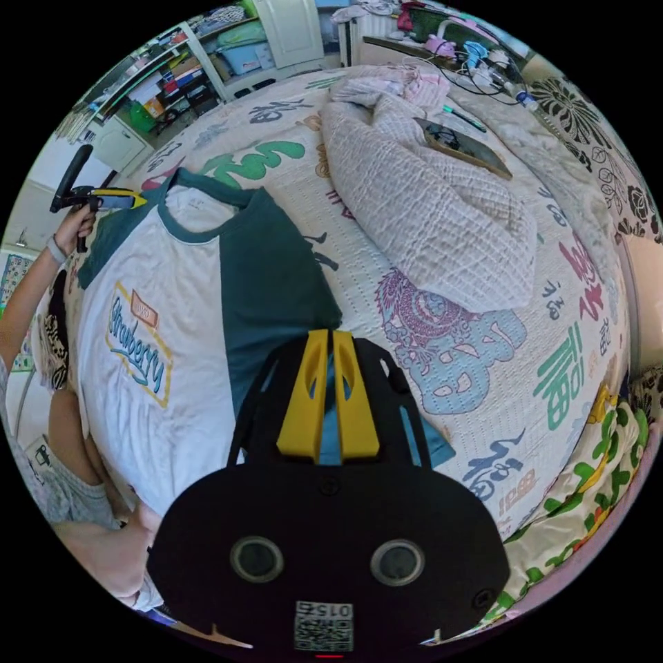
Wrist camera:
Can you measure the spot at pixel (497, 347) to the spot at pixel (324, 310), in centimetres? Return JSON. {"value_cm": 17.6}
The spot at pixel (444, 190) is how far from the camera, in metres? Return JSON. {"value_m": 0.104}
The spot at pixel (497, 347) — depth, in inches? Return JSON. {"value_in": 6.1}
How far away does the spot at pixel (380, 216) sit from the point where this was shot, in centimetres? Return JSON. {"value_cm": 13.6}
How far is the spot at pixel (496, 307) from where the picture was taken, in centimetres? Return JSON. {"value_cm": 13.5}
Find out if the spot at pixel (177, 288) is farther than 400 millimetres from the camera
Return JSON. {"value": false}
